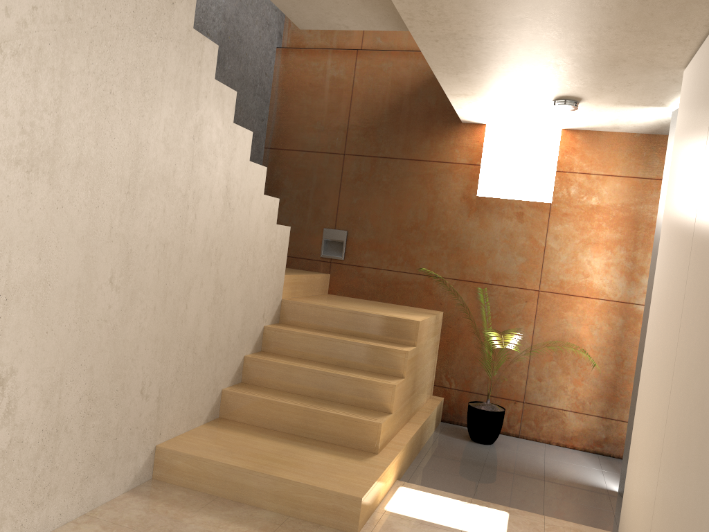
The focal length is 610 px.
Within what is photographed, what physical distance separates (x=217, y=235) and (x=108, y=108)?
1123mm

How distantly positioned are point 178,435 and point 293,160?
9.62 feet

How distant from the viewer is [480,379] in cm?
510

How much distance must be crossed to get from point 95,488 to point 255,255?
1.73m

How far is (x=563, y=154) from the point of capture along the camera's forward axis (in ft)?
16.1

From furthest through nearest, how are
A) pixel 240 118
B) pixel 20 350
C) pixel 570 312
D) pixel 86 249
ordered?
pixel 240 118
pixel 570 312
pixel 86 249
pixel 20 350

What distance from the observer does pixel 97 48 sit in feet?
8.16

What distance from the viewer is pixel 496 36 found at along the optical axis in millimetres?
3108

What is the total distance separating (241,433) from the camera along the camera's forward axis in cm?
361

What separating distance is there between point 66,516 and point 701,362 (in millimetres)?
2620

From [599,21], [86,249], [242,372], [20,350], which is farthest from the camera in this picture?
[242,372]

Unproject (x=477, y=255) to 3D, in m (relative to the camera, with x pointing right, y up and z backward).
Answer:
(1.02, 0.08, -5.12)

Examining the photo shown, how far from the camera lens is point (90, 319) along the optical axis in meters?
2.65

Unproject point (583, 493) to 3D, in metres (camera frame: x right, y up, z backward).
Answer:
(1.46, -1.46, -3.93)

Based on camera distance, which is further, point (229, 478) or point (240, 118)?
point (240, 118)

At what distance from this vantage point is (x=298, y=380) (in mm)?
3977

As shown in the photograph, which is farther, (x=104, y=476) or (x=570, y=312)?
(x=570, y=312)

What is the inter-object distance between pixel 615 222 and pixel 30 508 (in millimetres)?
4281

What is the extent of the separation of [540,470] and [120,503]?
9.10 feet

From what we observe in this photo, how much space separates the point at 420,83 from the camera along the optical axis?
5274mm

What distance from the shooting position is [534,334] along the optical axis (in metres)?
4.98

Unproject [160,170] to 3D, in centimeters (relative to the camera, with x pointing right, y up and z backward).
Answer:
(-94, 46, -298)
